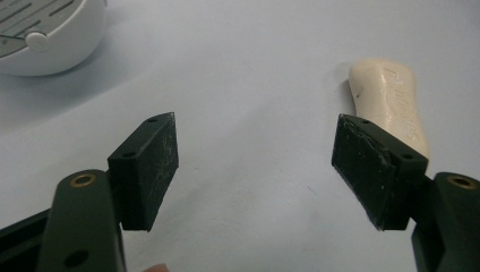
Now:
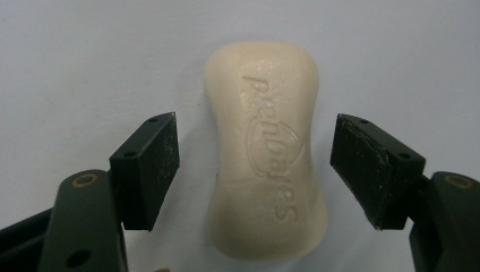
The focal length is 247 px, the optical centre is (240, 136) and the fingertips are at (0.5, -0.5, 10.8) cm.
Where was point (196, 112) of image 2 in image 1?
[333, 95]
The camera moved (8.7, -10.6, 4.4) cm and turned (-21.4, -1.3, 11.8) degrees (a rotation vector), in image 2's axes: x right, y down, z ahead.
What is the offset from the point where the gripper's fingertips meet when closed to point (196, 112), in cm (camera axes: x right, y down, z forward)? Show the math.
Same point in image 1: (333, 95)
Lens distortion: small
Without the rotation = (333, 95) rotated by (21.4, 1.3, -11.8) degrees = (333, -35)
Parallax in y = -35 − 112 = -147 px
Pixels from centre = -35 − 136 = -171 px
Depth = (focal length × move down − pixels from centre × move ahead) / parallax = (247 × (-10.6) − (-171) × 4.4) / (-147) = (-2618.2 − (-752.4)) / (-147) = -1865.8 / (-147) = 12.7 cm
Right of the camera = (x − centre x) × depth / focal length = (196 − 240) × 12.7 / 247 = -2.3 cm
Down from the camera = (y − centre y) × depth / focal length = (112 − 136) × 12.7 / 247 = -1.2 cm
From the fingertips = (right, down, depth) − fingertips = (-2.3, -1.2, 12.7) − (0.5, -0.5, 10.8) = (-2.8, -0.7, 1.9) cm
Between the fingers? no
